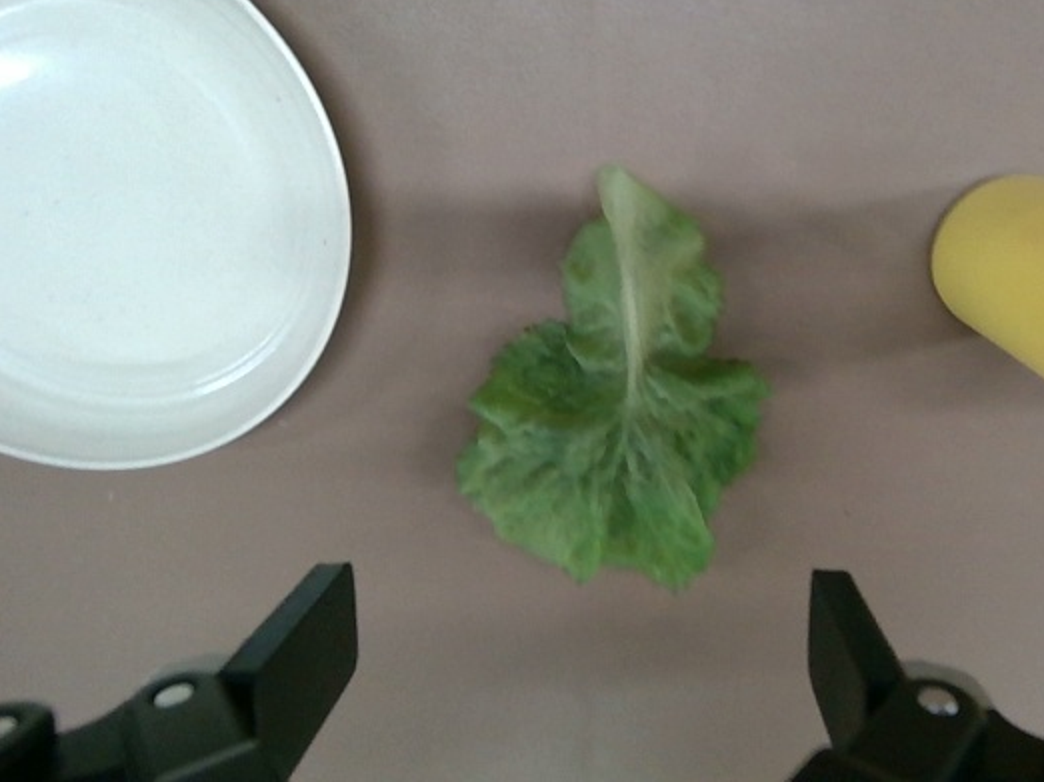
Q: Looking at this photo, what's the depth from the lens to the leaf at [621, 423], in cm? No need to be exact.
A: Close to 30 centimeters.
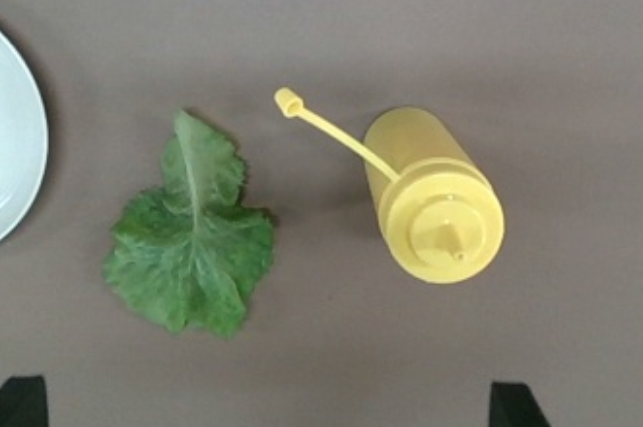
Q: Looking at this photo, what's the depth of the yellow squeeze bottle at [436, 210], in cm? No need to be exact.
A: Close to 38 centimeters.
